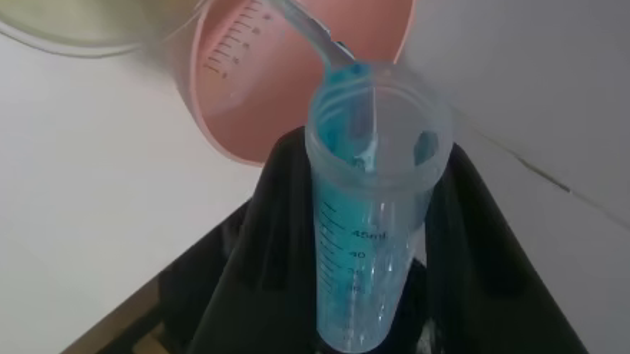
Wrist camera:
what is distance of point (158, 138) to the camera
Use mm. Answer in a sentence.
Relative to the camera, point (158, 138) sits at a depth of 298 millimeters.

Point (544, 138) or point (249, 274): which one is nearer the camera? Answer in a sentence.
When point (544, 138) and point (249, 274) are compared by distance to the camera, the closer is point (249, 274).

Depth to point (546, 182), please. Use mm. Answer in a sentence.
Relative to the camera, point (546, 182) sits at a depth of 386 millimeters.

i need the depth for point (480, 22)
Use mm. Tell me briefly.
The depth at point (480, 22) is 328 millimeters.

